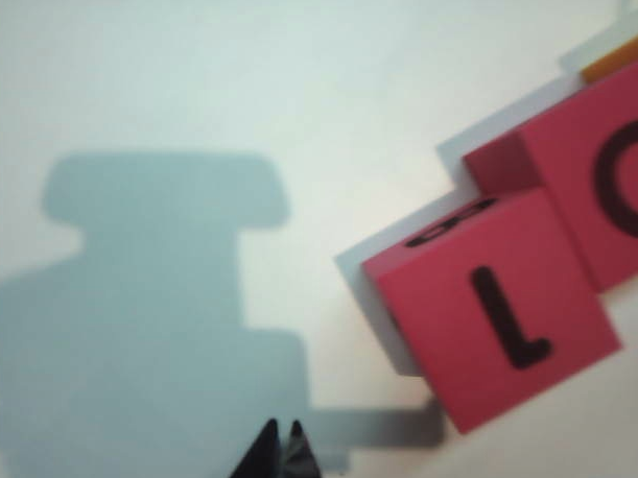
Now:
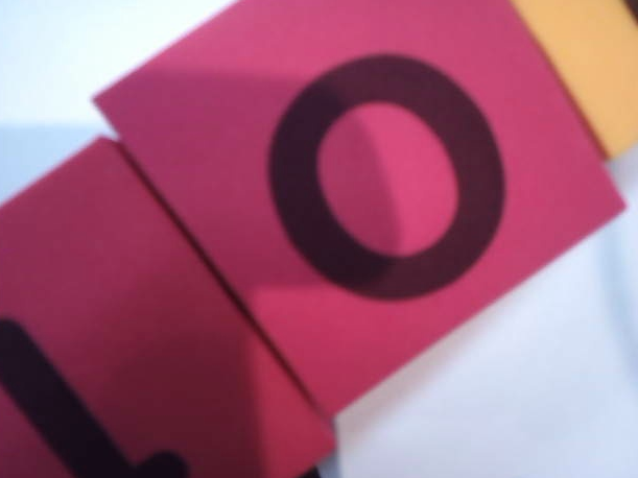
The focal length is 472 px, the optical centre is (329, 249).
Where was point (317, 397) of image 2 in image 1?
[600, 275]
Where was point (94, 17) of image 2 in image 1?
[425, 61]
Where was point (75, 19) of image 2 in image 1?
[414, 61]
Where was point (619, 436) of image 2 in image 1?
out of view
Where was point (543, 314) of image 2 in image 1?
out of view
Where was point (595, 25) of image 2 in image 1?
out of view
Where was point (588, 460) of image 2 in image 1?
out of view
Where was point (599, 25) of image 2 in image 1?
out of view
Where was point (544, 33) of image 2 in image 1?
out of view
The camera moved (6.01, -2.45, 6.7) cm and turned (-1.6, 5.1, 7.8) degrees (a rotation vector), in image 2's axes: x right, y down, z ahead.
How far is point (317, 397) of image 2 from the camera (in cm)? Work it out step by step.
In image 1: (600, 275)
Lens distortion: small
Corrected for the turn = (600, 275) rotated by (1.6, -5.1, -7.8) degrees = (547, 228)
Shift in x = 547 − 317 = 230 px
Pixels from centre = 547 − 329 = 218 px
Depth = (focal length × move right − pixels from centre × move ahead) ÷ shift = (472 × 6.01 − 218 × 6.7) ÷ 230 = (2836.72 − 1460.6) ÷ 230 = 1376.12 ÷ 230 = 6.0 cm
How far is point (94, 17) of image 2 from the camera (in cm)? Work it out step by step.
In image 1: (425, 61)
Lens distortion: small
Corrected for the turn = (425, 61) rotated by (1.6, -5.1, -7.8) degrees = (356, 39)
Shift in x = 356 − 94 = 262 px
Pixels from centre = 356 − 329 = 27 px
Depth = (focal length × move right − pixels from centre × move ahead) ÷ shift = (472 × 6.01 − 27 × 6.7) ÷ 262 = (2836.72 − 180.9) ÷ 262 = 2655.82 ÷ 262 = 10.1 cm
